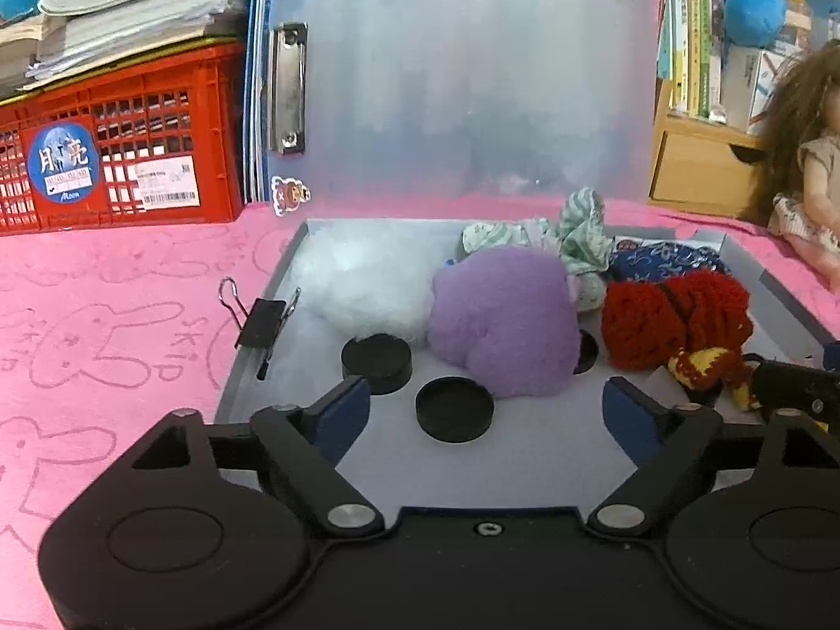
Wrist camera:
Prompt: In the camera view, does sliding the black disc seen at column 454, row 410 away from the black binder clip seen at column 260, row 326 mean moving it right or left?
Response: right

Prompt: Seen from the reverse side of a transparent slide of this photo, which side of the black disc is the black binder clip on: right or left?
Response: right

